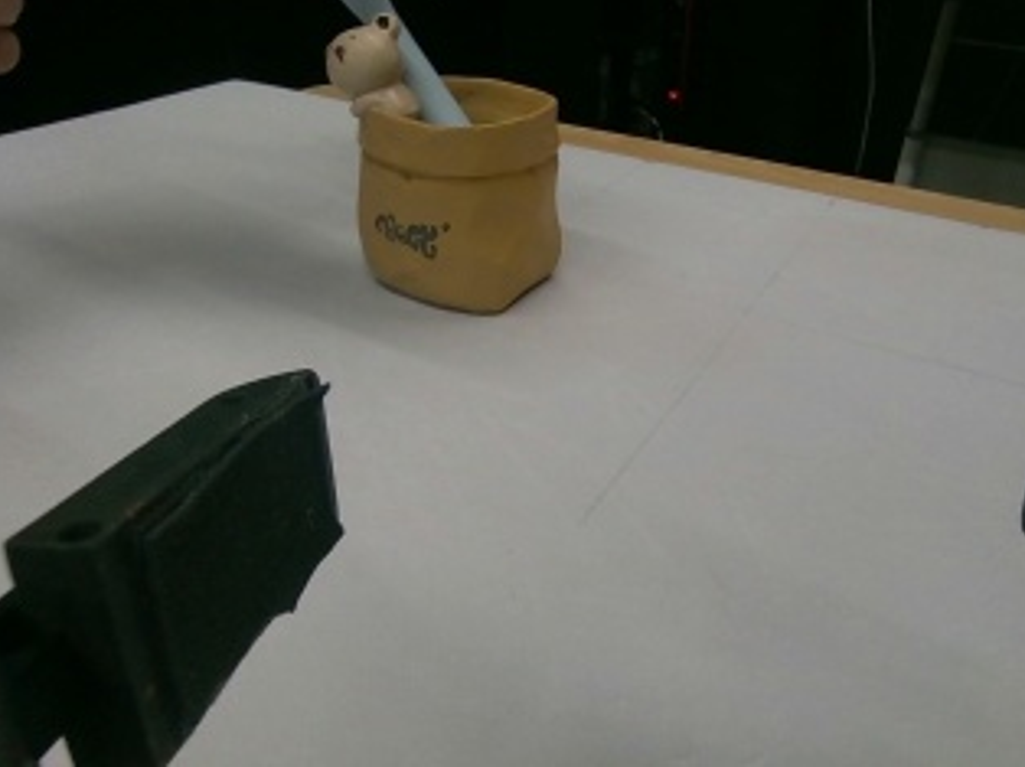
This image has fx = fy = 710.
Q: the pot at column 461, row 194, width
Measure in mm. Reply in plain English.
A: The true width of the pot at column 461, row 194 is 75 mm.
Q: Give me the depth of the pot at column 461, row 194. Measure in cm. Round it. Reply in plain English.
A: In this image, the depth of the pot at column 461, row 194 is roughly 26 cm.
